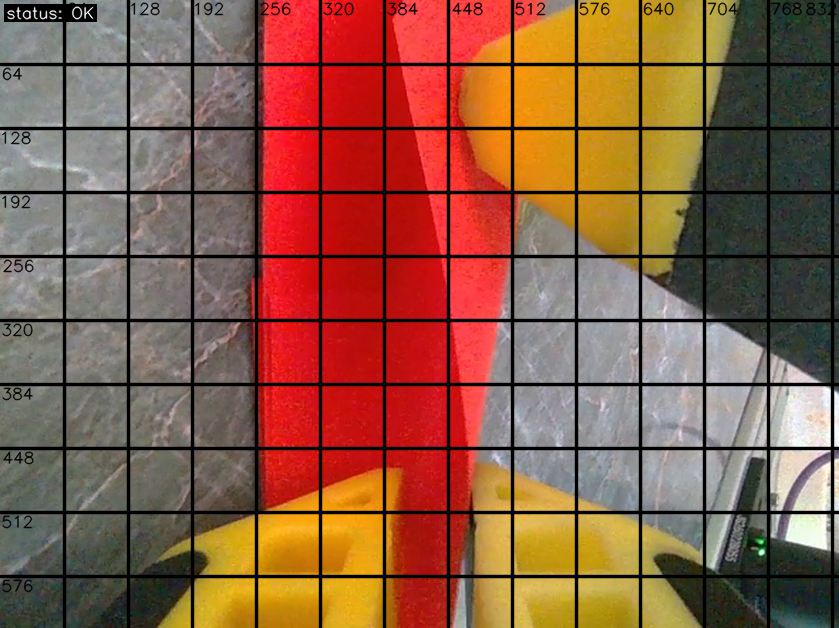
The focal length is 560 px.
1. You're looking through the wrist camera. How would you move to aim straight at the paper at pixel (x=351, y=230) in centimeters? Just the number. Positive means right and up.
(-1.4, 4.0)
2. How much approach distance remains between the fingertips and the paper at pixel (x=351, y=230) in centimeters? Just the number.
1.9
